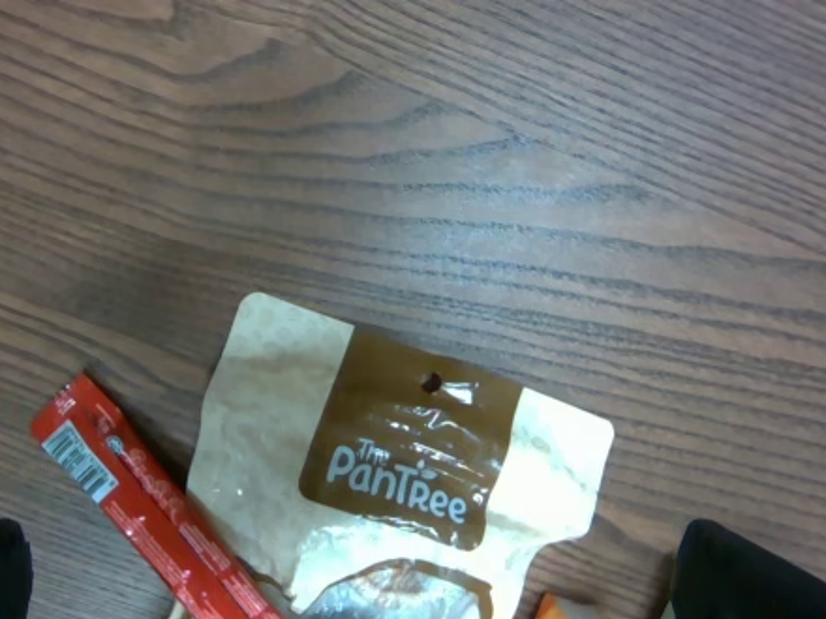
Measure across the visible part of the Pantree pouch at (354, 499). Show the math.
Real size ≈ 13.4 cm
Opposite edges: (198, 445), (530, 560)
Size in the image = sqrt((530 - 198)^2 + (560 - 445)^2) = 351 px
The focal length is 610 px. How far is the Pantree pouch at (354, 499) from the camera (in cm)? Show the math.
Depth = focal length * real size / size in the image = 610 * 13.4 / 351 = 23.3 cm
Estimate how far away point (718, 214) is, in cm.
23.0
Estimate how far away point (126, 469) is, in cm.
22.8
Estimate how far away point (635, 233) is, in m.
0.231
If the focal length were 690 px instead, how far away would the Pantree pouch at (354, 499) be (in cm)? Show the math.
Depth = focal length * real size / size in the image = 690 * 13.4 / 351 = 26.3 cm
